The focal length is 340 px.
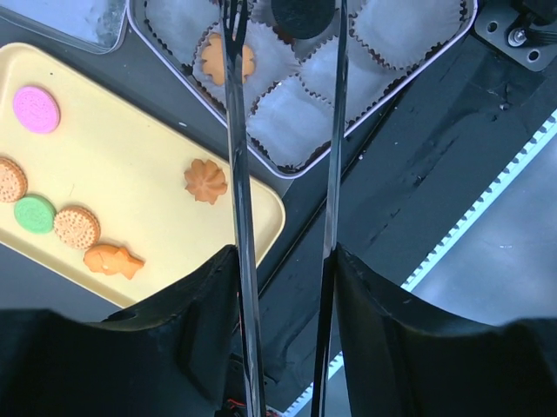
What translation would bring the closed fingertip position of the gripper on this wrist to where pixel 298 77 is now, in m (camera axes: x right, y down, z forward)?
(0.012, -0.123, 0.119)

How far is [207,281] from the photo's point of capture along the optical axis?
0.331 ft

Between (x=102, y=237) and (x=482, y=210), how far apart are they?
393 mm

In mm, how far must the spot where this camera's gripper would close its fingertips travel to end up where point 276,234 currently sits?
191

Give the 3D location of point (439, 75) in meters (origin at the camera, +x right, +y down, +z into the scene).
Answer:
(0.131, -0.112, 0.282)

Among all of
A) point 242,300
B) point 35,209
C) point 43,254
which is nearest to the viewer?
point 242,300

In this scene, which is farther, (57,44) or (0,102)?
(0,102)

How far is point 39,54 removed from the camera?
307mm

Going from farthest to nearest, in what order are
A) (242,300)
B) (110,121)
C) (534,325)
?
(110,121), (242,300), (534,325)

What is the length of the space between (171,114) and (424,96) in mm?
228

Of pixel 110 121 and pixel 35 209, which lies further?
pixel 35 209

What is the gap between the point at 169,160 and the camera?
0.334m

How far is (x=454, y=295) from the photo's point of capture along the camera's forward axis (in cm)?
35.5

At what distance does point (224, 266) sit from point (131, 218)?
0.282 meters

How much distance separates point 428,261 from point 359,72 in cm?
19.7

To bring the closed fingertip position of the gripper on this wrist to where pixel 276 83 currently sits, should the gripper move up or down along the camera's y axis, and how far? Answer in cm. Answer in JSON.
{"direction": "up", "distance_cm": 11.9}

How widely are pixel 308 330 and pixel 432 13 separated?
32.7 centimetres

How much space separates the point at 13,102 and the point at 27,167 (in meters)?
0.066

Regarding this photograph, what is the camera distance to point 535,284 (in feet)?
1.115

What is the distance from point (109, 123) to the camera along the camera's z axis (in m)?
0.326

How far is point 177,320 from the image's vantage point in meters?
0.070

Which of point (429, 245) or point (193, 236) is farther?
point (193, 236)

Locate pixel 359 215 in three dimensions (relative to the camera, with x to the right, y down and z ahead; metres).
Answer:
(0.074, 0.007, 0.334)

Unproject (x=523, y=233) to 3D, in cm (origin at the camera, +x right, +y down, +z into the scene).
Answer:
(23.1, 2.3, 32.3)

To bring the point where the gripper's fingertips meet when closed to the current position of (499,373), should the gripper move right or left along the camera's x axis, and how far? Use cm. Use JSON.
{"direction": "right", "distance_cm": 2.3}

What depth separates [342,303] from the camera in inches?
4.81

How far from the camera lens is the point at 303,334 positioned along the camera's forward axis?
0.391m
